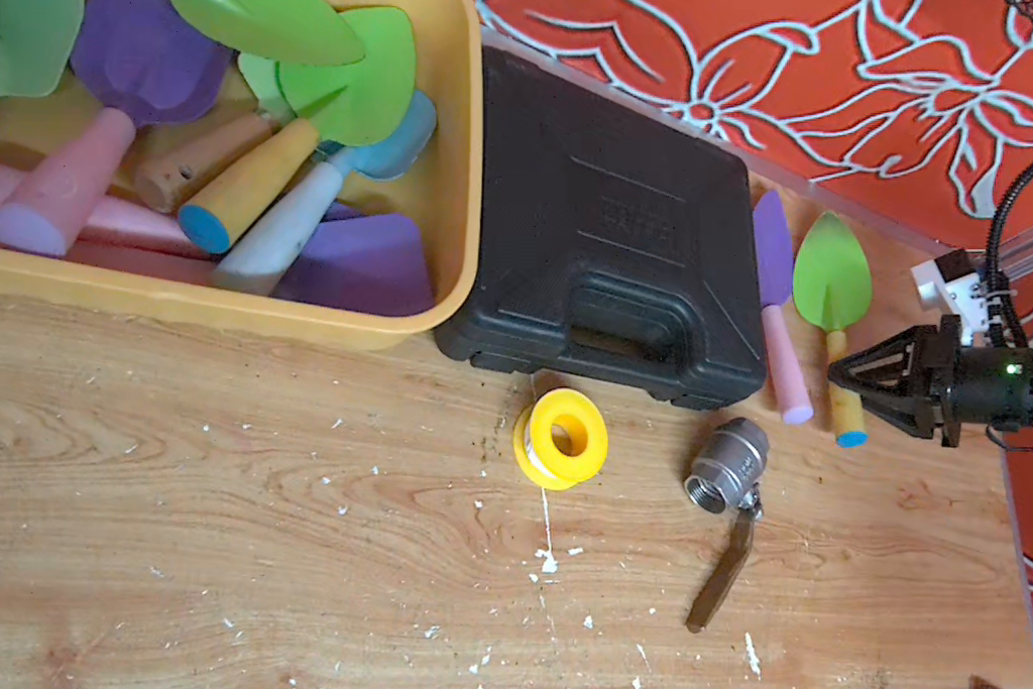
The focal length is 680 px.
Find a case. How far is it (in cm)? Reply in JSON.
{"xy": [605, 194], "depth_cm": 45.0}
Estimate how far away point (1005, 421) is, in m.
0.52
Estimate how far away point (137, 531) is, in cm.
32.7
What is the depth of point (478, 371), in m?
0.44
